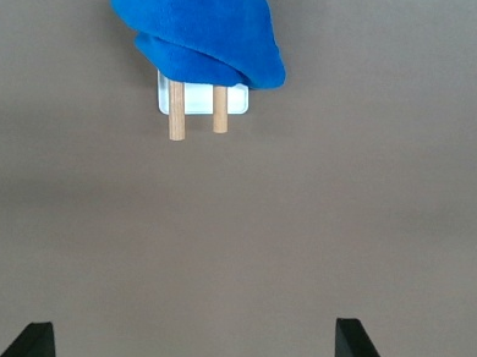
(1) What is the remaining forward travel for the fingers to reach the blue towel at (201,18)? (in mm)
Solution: 256
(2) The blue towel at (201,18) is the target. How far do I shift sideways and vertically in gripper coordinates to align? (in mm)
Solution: left 13, then up 152
